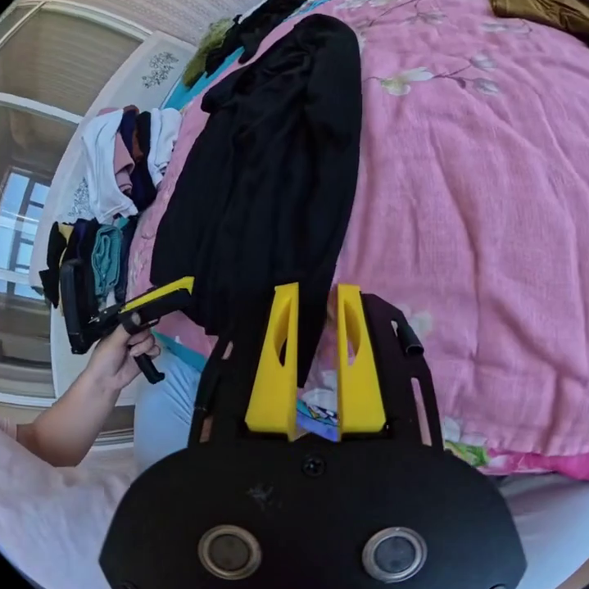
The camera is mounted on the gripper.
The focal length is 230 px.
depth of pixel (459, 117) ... 110mm
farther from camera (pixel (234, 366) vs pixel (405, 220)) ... Pixel (405, 220)
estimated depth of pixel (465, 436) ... 108mm
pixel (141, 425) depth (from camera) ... 346mm
